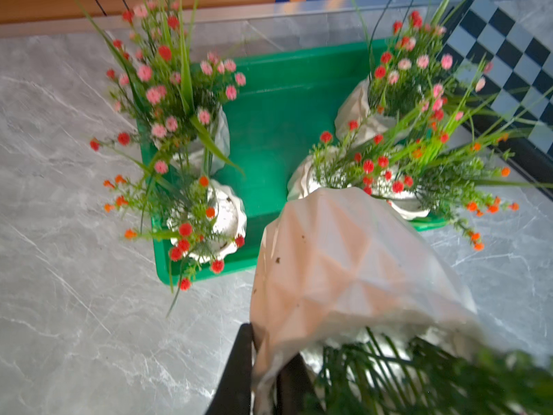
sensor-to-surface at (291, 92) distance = 0.359m.
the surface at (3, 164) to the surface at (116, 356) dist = 0.289m.
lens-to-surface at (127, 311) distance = 0.308m.
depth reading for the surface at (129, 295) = 0.310m.
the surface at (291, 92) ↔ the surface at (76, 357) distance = 0.455m.
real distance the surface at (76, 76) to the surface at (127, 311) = 0.322m.
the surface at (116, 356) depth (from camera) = 0.302m.
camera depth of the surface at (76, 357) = 0.296m.
